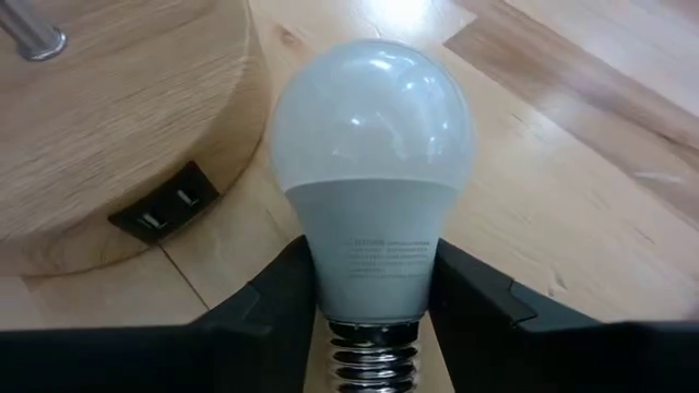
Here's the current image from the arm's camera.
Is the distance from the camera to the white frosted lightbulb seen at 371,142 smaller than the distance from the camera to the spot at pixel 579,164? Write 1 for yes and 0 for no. 1
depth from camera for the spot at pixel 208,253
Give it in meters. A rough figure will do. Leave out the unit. 0.12
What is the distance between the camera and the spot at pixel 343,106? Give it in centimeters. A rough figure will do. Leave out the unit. 8
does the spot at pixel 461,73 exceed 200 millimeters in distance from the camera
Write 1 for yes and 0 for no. 0
